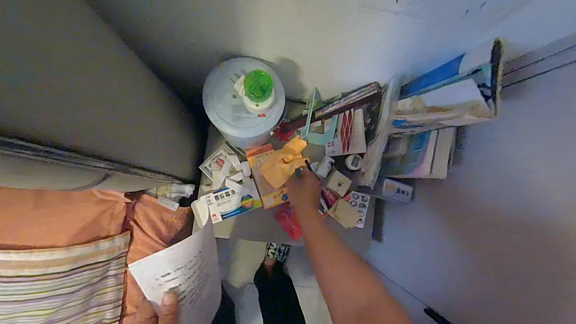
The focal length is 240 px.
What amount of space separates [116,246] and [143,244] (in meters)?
0.051

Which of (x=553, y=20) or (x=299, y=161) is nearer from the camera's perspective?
(x=553, y=20)

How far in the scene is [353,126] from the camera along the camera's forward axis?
57.7cm

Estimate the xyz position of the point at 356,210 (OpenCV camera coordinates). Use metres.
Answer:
(0.192, 0.136, 0.682)

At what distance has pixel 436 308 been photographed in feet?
1.591

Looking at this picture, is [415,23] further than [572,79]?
Yes

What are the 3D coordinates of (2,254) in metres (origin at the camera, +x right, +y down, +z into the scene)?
(-0.476, 0.155, 0.407)

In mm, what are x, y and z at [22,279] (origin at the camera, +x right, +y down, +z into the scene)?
(-451, 200, 415)

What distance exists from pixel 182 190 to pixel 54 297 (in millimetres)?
281

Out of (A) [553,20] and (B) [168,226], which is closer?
(A) [553,20]

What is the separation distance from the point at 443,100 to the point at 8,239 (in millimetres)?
756

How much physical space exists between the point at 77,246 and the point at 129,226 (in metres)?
0.088

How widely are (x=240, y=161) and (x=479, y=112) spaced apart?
1.616 feet

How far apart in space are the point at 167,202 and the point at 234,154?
0.630 ft

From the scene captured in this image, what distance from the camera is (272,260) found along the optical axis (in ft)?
3.401

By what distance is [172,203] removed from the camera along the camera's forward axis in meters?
0.548

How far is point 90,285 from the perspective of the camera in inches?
18.73

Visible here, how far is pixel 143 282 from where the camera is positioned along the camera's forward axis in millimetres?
307

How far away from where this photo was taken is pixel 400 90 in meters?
0.524

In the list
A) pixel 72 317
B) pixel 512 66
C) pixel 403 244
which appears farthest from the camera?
pixel 403 244

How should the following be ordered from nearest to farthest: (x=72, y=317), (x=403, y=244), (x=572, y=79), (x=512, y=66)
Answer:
1. (x=572, y=79)
2. (x=512, y=66)
3. (x=72, y=317)
4. (x=403, y=244)

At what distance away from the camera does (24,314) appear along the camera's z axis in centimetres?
42.7

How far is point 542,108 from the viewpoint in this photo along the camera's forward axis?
34.4 centimetres
